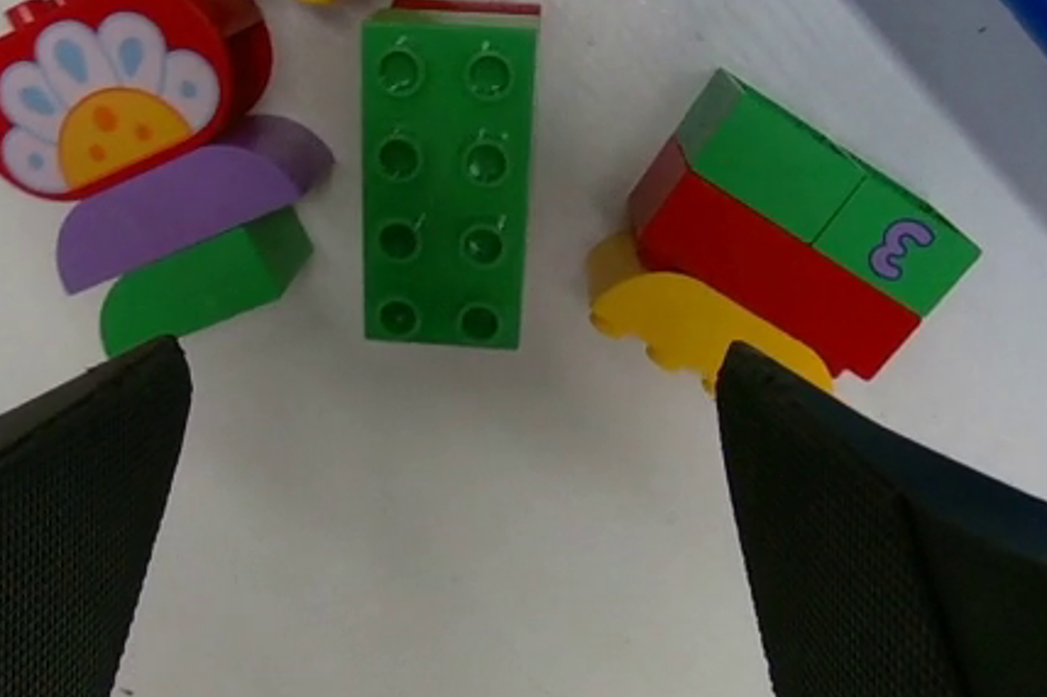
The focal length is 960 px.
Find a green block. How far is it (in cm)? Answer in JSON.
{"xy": [448, 77], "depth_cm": 17.3}
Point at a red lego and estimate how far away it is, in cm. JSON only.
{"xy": [693, 228], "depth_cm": 20.7}
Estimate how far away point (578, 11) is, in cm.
22.3
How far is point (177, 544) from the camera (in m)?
0.288
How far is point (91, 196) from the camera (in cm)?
21.5
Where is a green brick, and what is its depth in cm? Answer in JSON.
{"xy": [889, 236], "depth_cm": 20.4}
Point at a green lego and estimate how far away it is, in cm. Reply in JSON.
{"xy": [236, 272], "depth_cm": 21.9}
